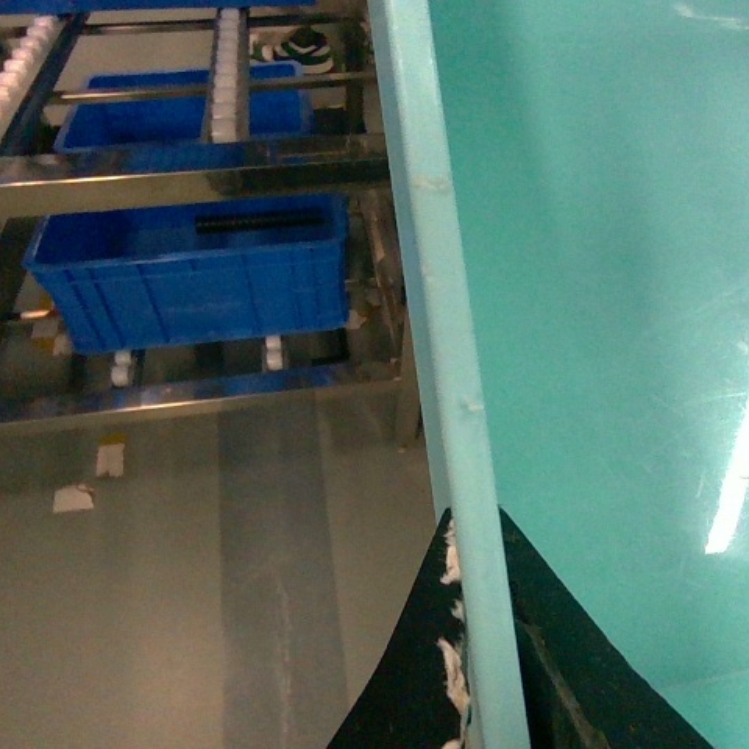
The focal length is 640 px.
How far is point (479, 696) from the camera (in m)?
0.07
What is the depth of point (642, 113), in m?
0.17
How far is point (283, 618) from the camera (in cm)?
98.0
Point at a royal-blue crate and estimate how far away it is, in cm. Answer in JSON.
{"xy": [136, 280], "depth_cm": 84.6}
